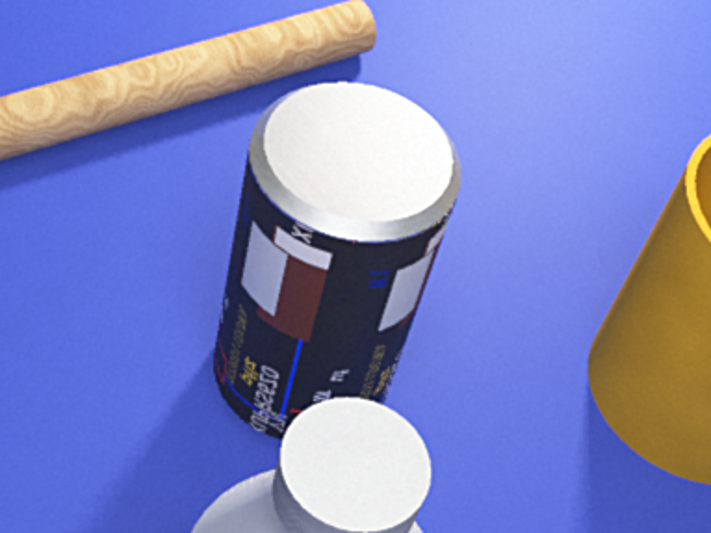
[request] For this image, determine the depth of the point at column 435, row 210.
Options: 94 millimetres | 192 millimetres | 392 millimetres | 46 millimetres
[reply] 392 millimetres
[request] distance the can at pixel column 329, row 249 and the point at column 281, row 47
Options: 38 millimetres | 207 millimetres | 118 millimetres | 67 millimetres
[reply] 207 millimetres
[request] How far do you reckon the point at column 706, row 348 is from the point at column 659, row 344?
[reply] 20 millimetres
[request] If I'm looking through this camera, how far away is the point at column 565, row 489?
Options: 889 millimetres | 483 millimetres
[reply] 483 millimetres
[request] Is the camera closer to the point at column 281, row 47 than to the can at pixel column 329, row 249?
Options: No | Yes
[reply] No
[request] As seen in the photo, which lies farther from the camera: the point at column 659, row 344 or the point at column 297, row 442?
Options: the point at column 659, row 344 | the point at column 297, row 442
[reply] the point at column 659, row 344
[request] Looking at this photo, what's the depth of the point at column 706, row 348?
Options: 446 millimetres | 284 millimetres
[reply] 446 millimetres
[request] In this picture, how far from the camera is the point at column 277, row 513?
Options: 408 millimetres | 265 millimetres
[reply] 265 millimetres
